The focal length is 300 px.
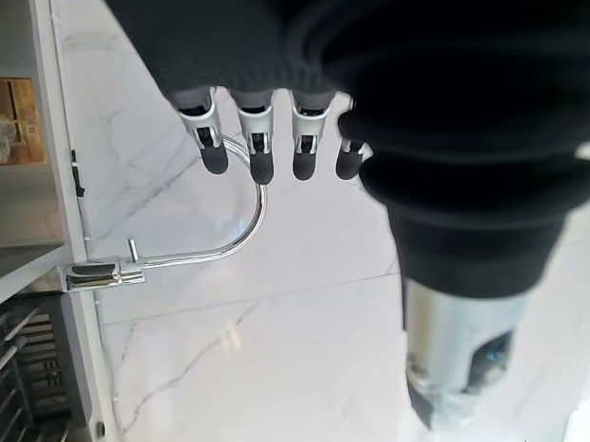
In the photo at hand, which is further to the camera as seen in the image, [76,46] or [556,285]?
[556,285]

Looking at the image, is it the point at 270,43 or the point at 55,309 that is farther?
the point at 55,309

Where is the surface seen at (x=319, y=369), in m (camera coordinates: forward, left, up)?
(0.741, -0.064, -0.389)

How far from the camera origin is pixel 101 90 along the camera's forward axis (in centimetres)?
51.9

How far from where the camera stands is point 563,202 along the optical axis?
5.1cm

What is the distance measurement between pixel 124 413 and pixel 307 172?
26.75 inches

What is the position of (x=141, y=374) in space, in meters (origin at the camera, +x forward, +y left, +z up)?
(0.586, 0.313, -0.313)

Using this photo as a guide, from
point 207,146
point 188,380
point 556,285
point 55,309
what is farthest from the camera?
point 556,285

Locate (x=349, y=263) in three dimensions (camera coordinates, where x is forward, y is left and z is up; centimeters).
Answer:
(73.5, -13.9, -10.9)

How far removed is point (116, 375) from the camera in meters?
0.569

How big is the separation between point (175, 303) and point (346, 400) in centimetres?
54.5

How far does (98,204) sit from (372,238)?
23.43 inches

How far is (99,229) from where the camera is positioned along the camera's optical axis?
53.7cm

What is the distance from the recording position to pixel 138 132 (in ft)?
1.790

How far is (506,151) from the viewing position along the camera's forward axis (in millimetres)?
49

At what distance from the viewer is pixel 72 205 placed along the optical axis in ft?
1.628

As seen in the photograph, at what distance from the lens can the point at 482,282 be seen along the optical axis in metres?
0.059

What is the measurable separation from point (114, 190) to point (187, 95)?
513 millimetres

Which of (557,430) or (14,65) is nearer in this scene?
(14,65)

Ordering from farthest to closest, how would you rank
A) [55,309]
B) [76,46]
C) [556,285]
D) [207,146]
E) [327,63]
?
[556,285] → [76,46] → [55,309] → [207,146] → [327,63]

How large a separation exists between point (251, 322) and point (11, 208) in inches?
17.93

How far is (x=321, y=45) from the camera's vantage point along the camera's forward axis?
6.4cm

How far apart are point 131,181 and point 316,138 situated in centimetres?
50.0
